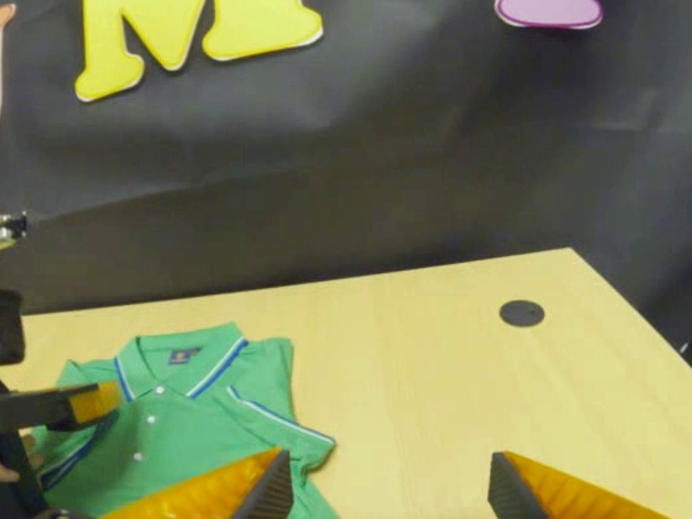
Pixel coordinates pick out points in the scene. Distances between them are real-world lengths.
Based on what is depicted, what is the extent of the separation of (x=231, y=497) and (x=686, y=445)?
0.35 meters

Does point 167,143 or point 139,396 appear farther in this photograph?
point 167,143

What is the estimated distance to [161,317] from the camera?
57.7 centimetres

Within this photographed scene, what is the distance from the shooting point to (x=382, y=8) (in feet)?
1.42

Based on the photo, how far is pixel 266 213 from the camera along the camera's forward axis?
557 millimetres

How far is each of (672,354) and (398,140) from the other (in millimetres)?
425

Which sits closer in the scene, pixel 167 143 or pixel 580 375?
pixel 580 375

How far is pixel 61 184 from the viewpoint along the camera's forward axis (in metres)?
0.53

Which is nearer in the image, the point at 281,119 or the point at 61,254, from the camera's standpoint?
the point at 281,119

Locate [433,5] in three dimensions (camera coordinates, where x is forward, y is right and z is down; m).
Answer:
(0.423, 0.095, -0.351)

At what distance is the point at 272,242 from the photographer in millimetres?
580

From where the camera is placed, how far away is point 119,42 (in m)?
0.45

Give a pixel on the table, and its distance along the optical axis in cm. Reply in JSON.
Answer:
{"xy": [474, 382], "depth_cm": 37.6}

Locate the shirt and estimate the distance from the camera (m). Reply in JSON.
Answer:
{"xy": [184, 424], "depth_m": 0.374}

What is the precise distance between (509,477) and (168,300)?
60.4 centimetres

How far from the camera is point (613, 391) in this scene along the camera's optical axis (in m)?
0.32

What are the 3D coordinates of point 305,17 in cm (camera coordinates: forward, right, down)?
(44.1, -5.9, -33.4)

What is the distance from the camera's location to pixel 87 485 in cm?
30.0

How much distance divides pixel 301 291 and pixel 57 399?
370 millimetres
